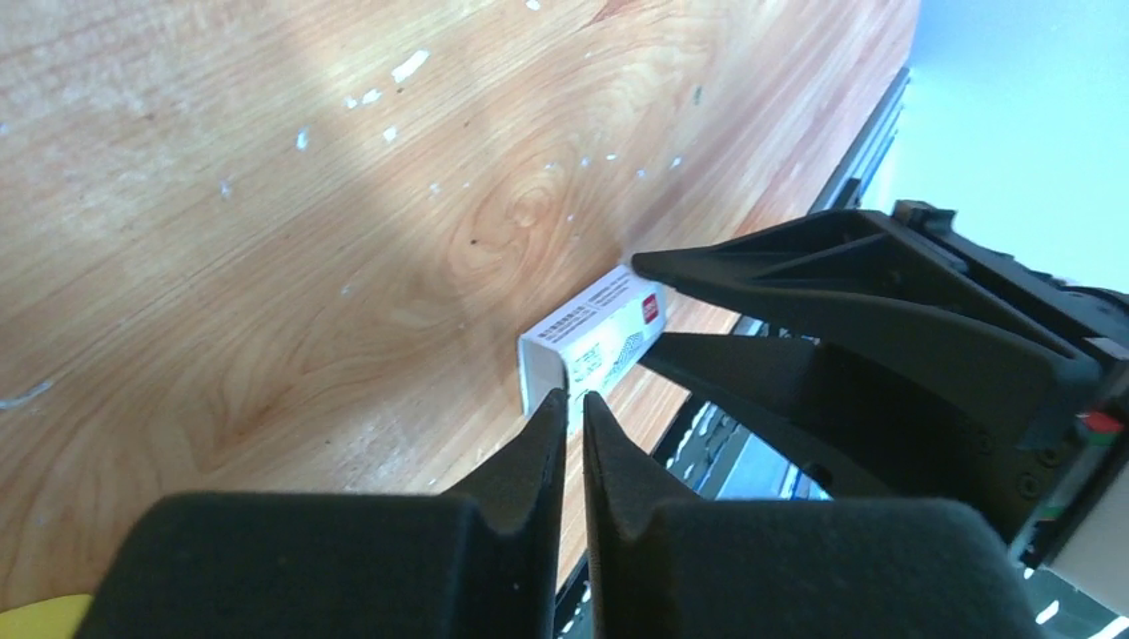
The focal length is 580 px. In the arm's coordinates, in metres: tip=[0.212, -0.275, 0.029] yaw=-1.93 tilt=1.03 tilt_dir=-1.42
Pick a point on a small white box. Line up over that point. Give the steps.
Small white box: pixel (582, 346)
Spot straight below the gripper: (502, 369)
Gap right in the image ≈ 0.016 m
Gap up in the image ≈ 0.005 m
Image right, in the arm's axes = (cos(yaw), sin(yaw)) = (cos(-1.93), sin(-1.93)) = (-0.352, -0.936)
Image up, in the arm's axes = (-sin(yaw), cos(yaw)) = (0.936, -0.352)
Move = gap right × image right + gap up × image up = 0.016 × (-0.352, -0.936) + 0.005 × (0.936, -0.352) = (-0.001, -0.017) m
New position = tip + move = (0.212, -0.275) + (-0.001, -0.017) = (0.211, -0.292) m
Distance to move = √((-0.001)² + (-0.017)²) = 0.017 m
Lined up before moving (within 0.02 m)? 0.017 < 0.02, so yes
